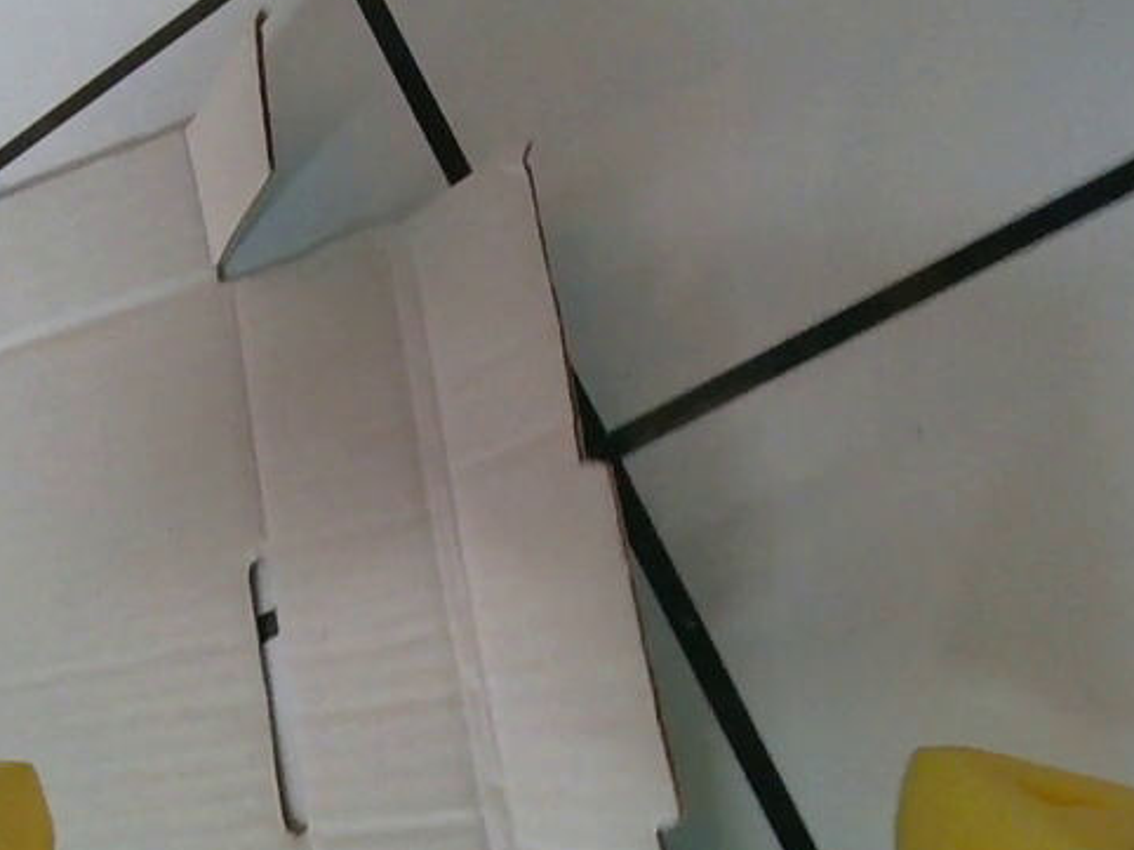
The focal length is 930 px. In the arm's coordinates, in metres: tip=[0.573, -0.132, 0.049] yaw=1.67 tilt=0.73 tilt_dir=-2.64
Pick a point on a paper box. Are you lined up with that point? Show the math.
Paper box: pixel (356, 775)
Going straight down, the gripper lands at: (546, 765)
Gap right in the image ≈ -0.028 m
Gap up in the image ≈ -0.001 m
Image right, in the arm's axes = (cos(yaw), sin(yaw)) = (cos(1.67), sin(1.67)) = (-0.099, 0.995)
Image up, in the arm's axes = (-sin(yaw), cos(yaw)) = (-0.995, -0.099)
Move = gap right × image right + gap up × image up = -0.028 × (-0.099, 0.995) + (-0.001) × (-0.995, -0.099) = (0.004, -0.028) m
New position = tip + move = (0.573, -0.132) + (0.004, -0.028) = (0.577, -0.160) m
Length of the move = √(0.004² + (-0.028)²) = 0.028 m
Lined up (within 0.02 m)? 0.028 ≥ 0.02, so no
